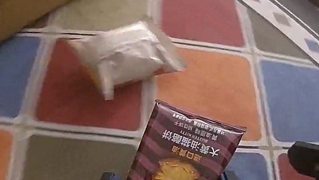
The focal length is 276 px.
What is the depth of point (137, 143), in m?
0.157
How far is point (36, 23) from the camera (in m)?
0.189
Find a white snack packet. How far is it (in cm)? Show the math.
Pixel: (126, 60)
Endpoints: (116, 28), (137, 81)
Size in the image = √((137 − 116)² + (81 − 28)²) = 57 px
True size ≈ 3.4 cm
Distance = focal length × true size / size in the image = 276 × 3.4 / 57 = 16.5 cm
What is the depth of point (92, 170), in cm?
14.6
